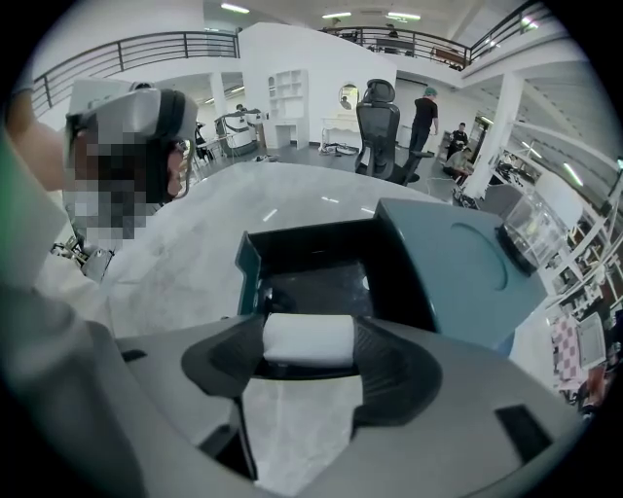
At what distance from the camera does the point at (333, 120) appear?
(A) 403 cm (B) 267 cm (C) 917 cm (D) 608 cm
B

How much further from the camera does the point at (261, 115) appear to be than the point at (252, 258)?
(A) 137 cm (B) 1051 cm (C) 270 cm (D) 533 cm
C

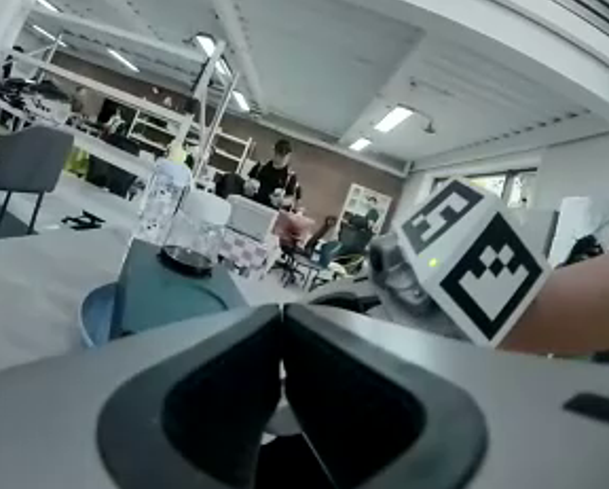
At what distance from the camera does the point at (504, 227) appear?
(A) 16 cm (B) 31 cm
A

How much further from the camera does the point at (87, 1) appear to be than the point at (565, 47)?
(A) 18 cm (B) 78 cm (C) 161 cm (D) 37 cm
C

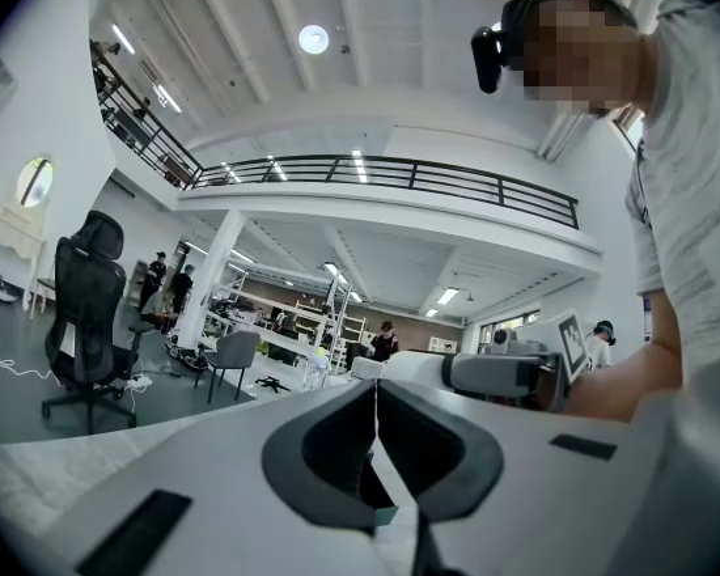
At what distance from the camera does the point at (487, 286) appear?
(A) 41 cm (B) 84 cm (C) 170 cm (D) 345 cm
D

